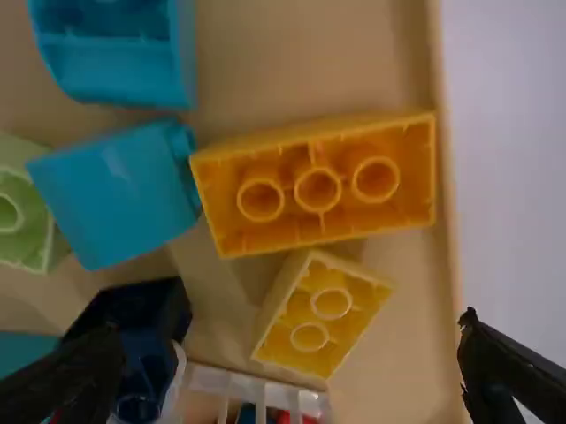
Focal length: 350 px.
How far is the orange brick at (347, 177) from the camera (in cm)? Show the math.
True size ≈ 6.6 cm
Endpoints: (203, 204), (435, 162)
Size in the image = sqrt((435 - 203)^2 + (204 - 162)^2) = 236 px
Distance = focal length * true size / size in the image = 350 * 6.6 / 236 = 9.8 cm
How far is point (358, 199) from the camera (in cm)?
10.4
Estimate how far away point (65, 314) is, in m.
0.143
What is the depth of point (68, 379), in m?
0.072
